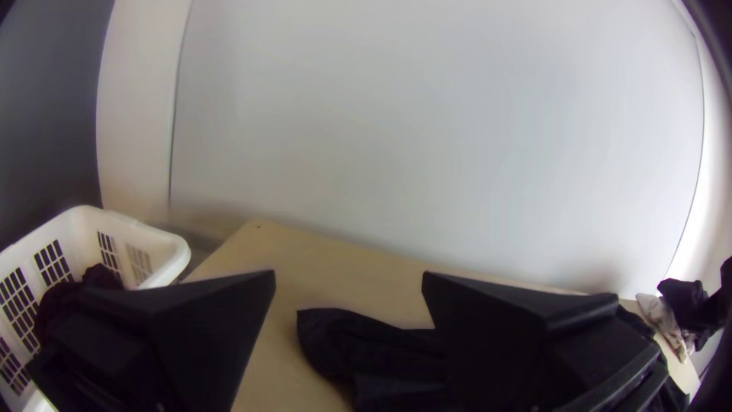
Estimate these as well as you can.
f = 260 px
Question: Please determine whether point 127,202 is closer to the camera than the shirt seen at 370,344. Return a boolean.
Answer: False

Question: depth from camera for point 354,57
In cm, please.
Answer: That's 44.8 cm.

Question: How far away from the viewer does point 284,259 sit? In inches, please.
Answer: It's 14.7 in away.

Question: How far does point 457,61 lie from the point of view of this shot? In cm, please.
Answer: Maybe 41.3 cm.

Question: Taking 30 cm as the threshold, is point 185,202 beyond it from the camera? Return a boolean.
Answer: True

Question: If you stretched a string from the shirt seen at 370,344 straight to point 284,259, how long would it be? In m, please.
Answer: Just about 0.186 m.

